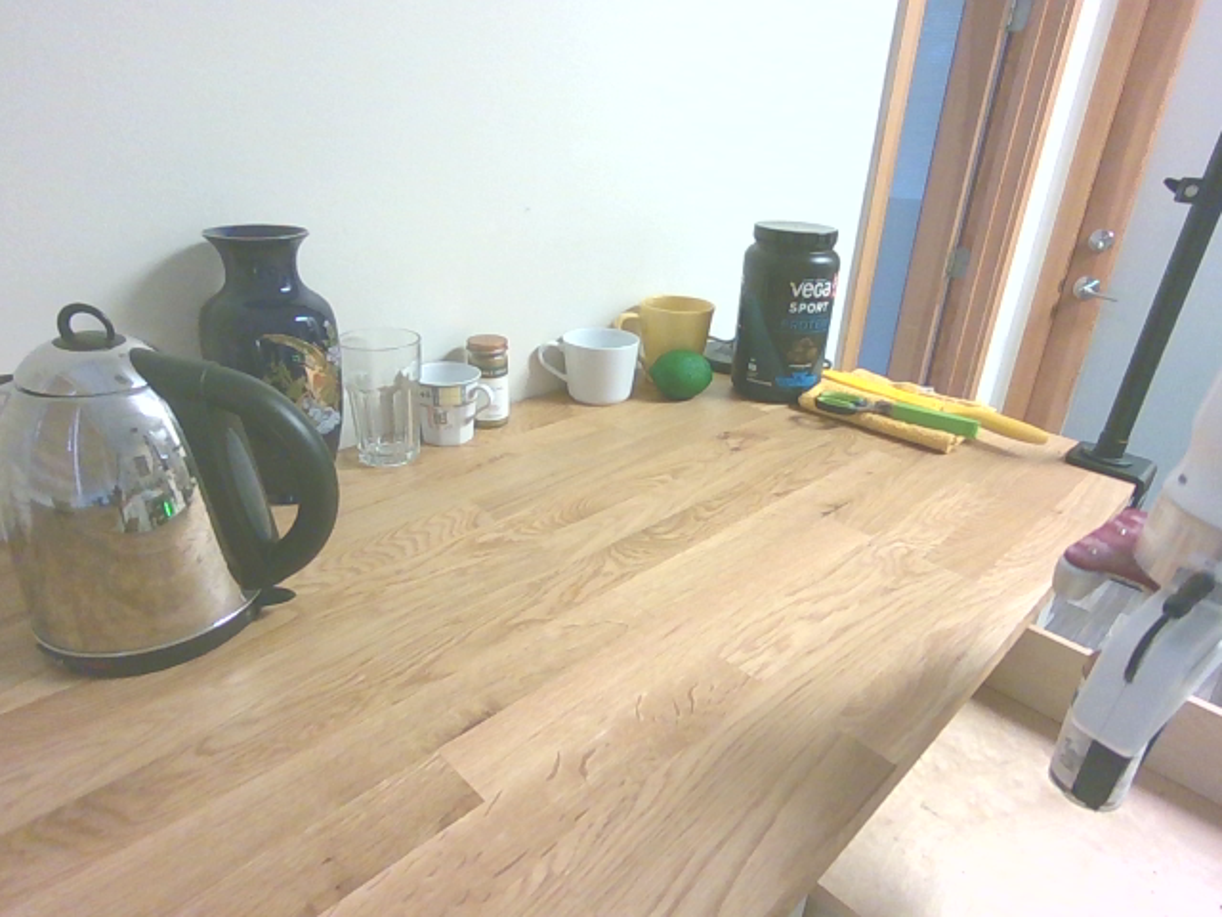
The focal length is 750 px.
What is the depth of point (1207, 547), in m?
0.401
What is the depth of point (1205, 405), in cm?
40.6
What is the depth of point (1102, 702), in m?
0.409
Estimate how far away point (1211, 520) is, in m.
0.398
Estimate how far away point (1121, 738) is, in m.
0.405
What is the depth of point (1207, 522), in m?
0.403
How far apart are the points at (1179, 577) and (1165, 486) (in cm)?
5.3
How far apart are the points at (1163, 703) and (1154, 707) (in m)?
0.006
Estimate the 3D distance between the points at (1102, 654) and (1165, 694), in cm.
3.2
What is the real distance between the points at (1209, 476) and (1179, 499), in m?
0.020
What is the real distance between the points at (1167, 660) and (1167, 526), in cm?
8.0
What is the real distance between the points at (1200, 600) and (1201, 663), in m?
0.050
